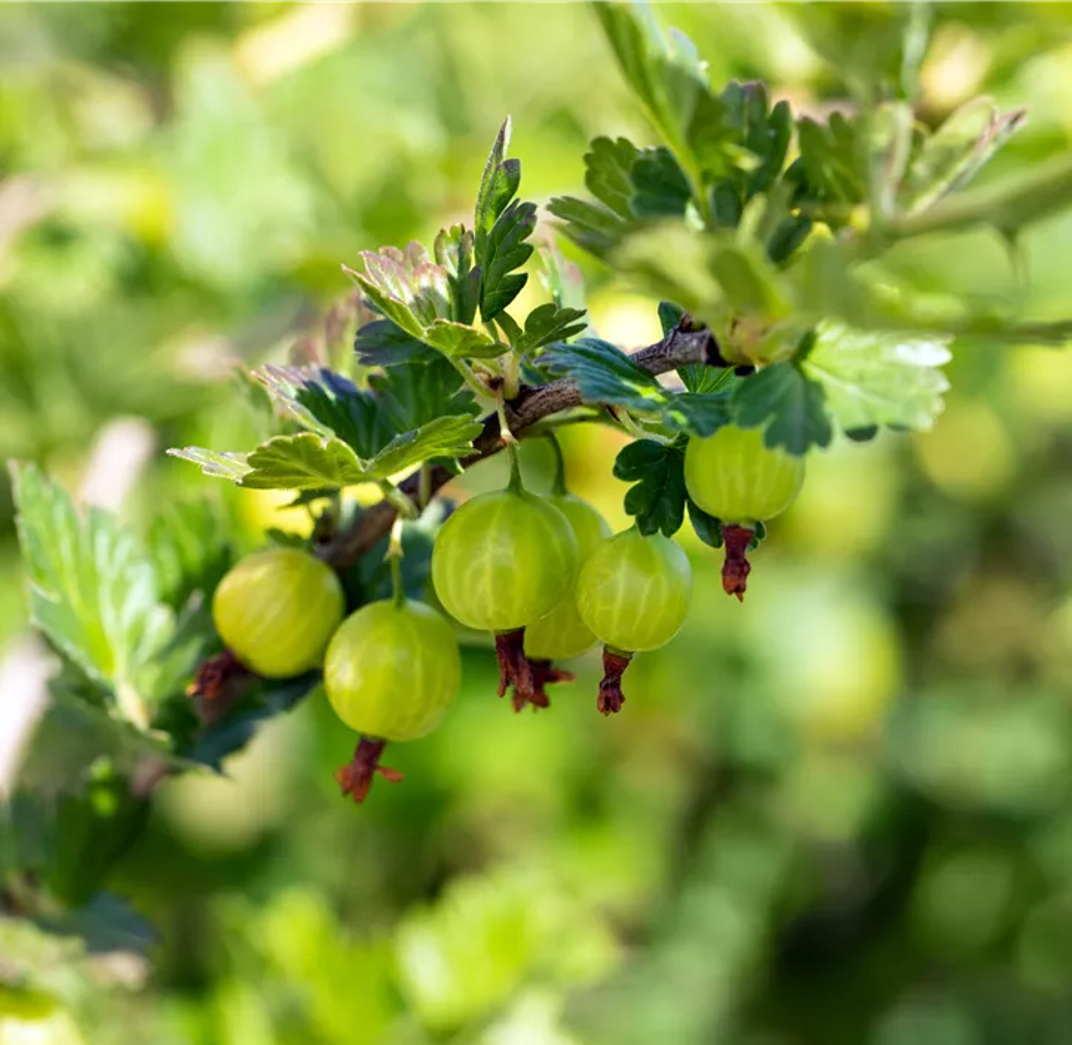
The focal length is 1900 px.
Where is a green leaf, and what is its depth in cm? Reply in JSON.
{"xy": [334, 457], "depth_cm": 17.6}
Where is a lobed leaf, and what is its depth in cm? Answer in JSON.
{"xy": [91, 587], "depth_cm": 22.4}
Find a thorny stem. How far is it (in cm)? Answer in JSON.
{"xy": [520, 426], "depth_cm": 18.5}
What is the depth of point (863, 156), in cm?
16.4
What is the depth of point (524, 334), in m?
0.179
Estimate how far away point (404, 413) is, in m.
0.198
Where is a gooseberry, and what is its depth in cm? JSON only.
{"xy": [504, 573], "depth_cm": 17.9}
